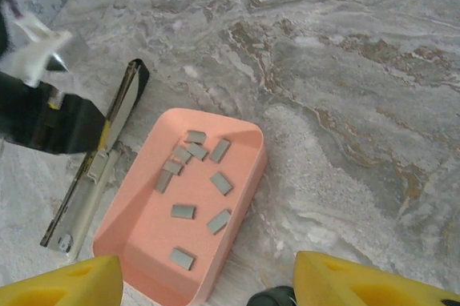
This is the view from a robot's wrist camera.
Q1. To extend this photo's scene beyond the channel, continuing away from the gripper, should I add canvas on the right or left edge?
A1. Left.

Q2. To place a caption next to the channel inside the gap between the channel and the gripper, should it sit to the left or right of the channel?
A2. Right.

